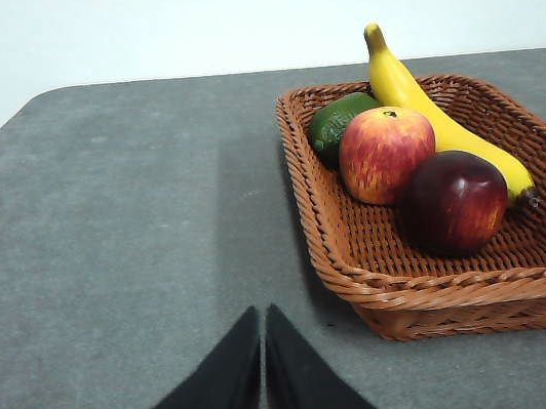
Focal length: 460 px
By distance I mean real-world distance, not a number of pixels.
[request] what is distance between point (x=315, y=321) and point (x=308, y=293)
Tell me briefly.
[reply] Approximately 2.4 cm.
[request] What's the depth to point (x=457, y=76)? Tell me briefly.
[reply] Depth: 44.7 cm.
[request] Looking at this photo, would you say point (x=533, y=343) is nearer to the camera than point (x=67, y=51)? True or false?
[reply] true
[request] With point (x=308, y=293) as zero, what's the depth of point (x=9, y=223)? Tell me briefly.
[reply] By about 8.4 cm.
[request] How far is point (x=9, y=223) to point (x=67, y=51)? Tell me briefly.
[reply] 37.6 cm
